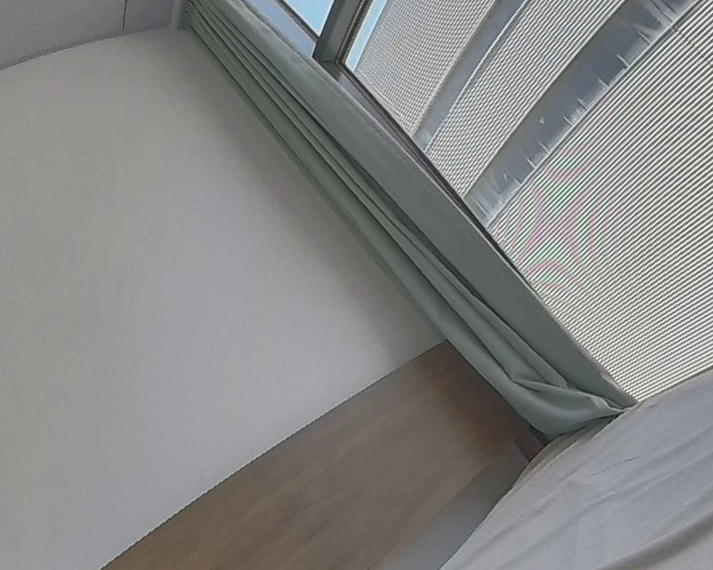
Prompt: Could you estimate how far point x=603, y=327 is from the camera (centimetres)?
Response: Its depth is about 108.3 centimetres.

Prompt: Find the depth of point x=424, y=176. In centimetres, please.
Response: Depth: 134.0 centimetres.

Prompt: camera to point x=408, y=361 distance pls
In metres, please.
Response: Somewhere near 1.339 metres.

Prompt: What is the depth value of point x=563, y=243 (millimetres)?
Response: Its depth is about 1139 millimetres.

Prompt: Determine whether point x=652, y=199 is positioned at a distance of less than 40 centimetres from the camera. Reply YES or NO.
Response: NO.

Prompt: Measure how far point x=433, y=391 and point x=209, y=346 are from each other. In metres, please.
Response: It's about 0.645 metres.

